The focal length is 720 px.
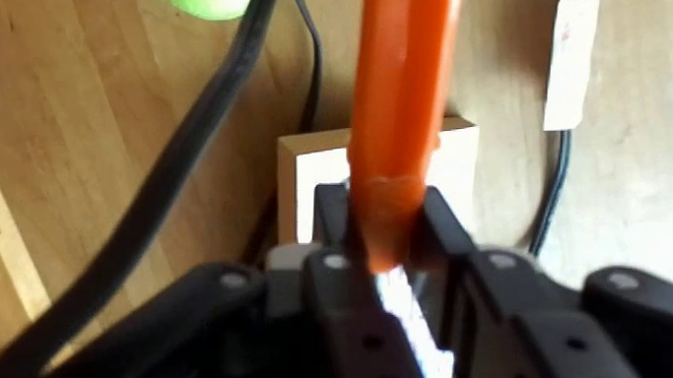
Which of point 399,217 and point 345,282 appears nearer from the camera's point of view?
point 345,282

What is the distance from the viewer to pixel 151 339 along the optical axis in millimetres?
102

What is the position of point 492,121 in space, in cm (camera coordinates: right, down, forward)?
(8.3, -3.7, 40.7)

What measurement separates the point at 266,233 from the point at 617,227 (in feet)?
0.655

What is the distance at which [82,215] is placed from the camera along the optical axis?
1.378 ft

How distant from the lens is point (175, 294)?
0.373ft

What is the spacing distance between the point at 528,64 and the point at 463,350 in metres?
0.288

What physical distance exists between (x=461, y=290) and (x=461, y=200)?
0.288m

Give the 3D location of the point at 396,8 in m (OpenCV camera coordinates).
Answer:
(0.011, -0.033, 0.135)

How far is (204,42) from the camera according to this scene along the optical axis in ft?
1.246

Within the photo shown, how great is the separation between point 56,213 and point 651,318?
36.9 cm

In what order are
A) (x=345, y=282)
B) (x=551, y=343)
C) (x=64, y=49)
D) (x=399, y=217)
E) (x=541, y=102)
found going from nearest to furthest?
1. (x=551, y=343)
2. (x=345, y=282)
3. (x=399, y=217)
4. (x=64, y=49)
5. (x=541, y=102)

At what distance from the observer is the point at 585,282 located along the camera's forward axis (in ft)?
0.421

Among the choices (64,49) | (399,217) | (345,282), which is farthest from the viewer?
(64,49)

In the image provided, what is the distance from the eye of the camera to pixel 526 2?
14.94 inches

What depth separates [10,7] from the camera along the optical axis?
36.5 centimetres

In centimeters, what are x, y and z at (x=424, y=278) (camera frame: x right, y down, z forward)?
(1.7, 1.8, 15.1)

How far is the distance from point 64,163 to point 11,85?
0.054 meters

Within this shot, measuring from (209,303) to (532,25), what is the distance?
31.5 centimetres

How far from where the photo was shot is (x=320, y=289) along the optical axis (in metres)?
0.119

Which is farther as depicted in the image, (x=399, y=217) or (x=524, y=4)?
(x=524, y=4)

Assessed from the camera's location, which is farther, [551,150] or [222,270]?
[551,150]

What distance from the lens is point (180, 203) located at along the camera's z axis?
16.50 inches
